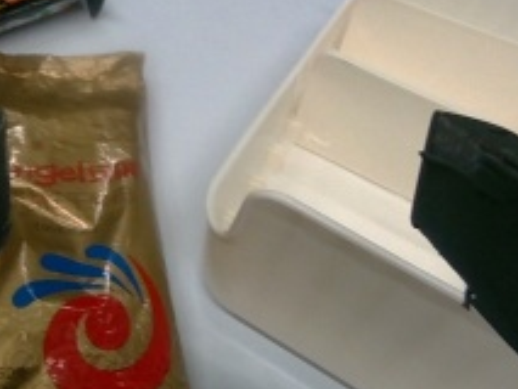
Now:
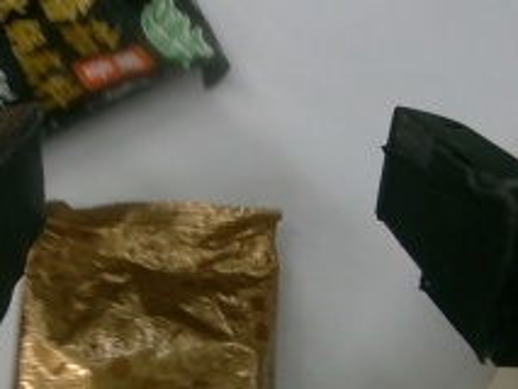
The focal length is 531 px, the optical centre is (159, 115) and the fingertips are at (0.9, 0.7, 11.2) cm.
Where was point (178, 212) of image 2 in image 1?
[76, 61]
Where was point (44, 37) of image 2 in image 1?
out of view
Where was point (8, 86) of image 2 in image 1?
out of view
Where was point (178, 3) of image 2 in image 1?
out of view
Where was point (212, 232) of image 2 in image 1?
[99, 71]
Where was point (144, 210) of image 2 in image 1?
[53, 61]
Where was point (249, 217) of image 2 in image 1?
[123, 59]
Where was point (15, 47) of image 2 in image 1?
out of view
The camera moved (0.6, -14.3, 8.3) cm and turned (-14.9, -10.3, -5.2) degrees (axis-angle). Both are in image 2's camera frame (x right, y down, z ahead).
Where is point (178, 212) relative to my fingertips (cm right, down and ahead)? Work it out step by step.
In image 1: (76, 61)
Lens distortion: small
Without the rotation = (76, 61) rotated by (14.9, 10.3, 5.2) degrees = (182, -88)
Parallax in y = -88 - 212 = -300 px
Pixels from centre = -88 - 115 = -203 px
Depth = (focal length * move down - pixels from centre * move ahead) / parallax = (531 * (-14.3) - (-203) * 8.3) / (-300) = (-7593.3 - (-1684.9)) / (-300) = -5908.4 / (-300) = 19.7 cm
Right of the camera = (x - centre x) * depth / focal length = (178 - 159) * 19.7 / 531 = 0.7 cm
Down from the camera = (y - centre y) * depth / focal length = (212 - 115) * 19.7 / 531 = 3.6 cm
Offset = (right, down, depth) - fingertips = (0.7, 3.6, 19.7) - (0.9, 0.7, 11.2) = (-0.2, 2.9, 8.5) cm
Between the fingers? no
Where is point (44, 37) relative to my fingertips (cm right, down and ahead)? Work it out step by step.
In image 1: out of view, so can't triangulate
Depth: about 24.1 cm
Right of the camera = (x - centre x) * depth / focal length = (44 - 159) * 24.1 / 531 = -5.2 cm
Down from the camera = (y - centre y) * depth / focal length = (37 - 115) * 24.1 / 531 = -3.5 cm
Offset = (right, down, depth) - fingertips = (-5.2, -3.5, 24.1) - (0.9, 0.7, 11.2) = (-6.1, -4.2, 12.9) cm
Between the fingers? no
